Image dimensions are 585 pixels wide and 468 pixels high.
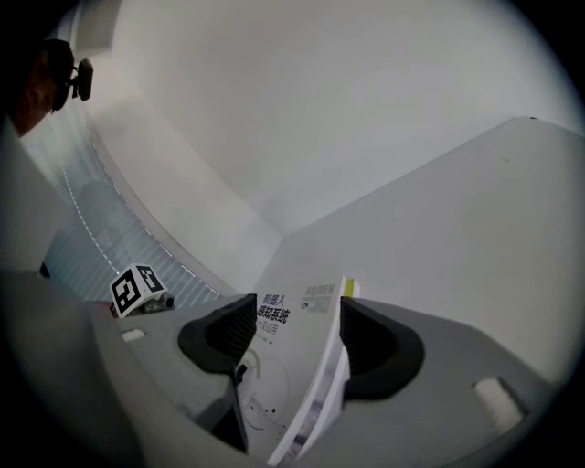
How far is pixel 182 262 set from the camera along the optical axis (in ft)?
1.401

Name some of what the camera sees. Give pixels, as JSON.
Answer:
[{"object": "yellow strip", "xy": [351, 288]}]

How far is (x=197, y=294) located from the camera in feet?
1.419

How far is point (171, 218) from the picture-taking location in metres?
0.435

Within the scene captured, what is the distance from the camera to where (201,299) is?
0.435m

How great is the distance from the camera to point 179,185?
0.484 m

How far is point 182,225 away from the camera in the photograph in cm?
46.4
